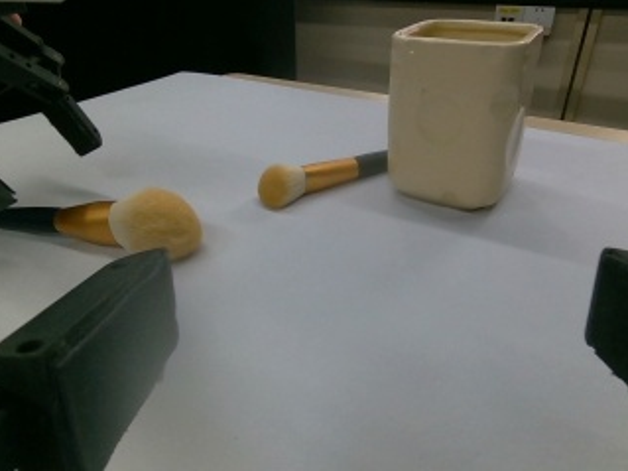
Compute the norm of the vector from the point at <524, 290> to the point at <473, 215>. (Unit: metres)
Straight line: 0.077 metres.
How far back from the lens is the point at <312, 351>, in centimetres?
Maybe 19.6 centimetres.
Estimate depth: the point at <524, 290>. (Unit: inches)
8.6 inches from the camera.
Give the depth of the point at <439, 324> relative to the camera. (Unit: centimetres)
Close to 20.3 centimetres.
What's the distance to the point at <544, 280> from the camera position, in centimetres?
22.3 centimetres or so.
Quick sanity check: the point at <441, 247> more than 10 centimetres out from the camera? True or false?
True
